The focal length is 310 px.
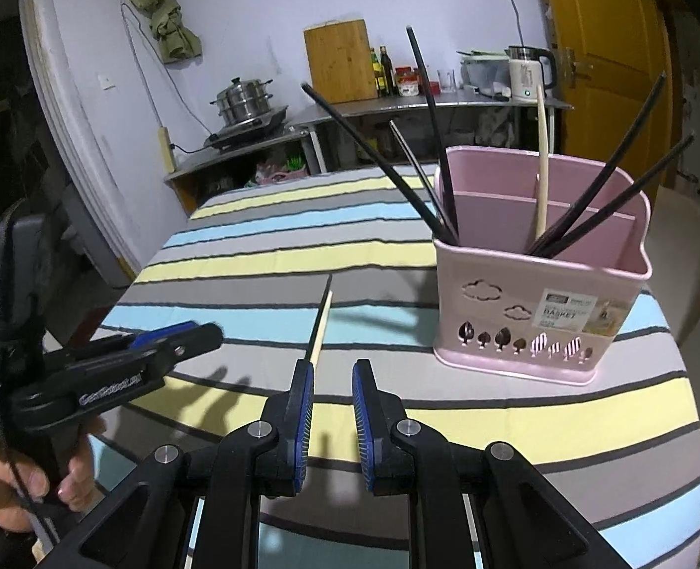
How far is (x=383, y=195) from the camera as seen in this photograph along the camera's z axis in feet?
1.545

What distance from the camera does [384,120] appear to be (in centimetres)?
133.4

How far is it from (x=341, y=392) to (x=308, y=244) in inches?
8.79

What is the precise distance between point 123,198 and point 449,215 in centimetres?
134.0

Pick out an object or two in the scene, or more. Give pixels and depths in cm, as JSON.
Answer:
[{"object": "pink utensil basket", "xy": [539, 308], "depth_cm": 16.3}]

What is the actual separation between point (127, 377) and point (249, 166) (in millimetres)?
1434

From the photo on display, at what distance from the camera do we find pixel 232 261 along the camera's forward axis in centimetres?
41.6

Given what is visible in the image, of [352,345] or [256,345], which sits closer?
[352,345]

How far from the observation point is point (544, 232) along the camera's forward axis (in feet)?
0.544

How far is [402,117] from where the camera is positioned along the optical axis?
51.91 inches

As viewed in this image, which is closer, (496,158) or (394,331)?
(496,158)

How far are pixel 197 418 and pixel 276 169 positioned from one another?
3.913ft

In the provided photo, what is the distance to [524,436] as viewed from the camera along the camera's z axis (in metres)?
0.169

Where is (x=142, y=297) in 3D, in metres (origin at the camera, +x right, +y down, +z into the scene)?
(-0.326, 0.018, 0.404)

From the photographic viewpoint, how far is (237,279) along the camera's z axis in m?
0.381

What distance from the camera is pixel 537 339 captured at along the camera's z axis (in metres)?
0.181

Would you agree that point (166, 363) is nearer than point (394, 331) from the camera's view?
Yes

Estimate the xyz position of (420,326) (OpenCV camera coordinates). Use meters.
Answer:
(0.063, 0.037, 0.266)
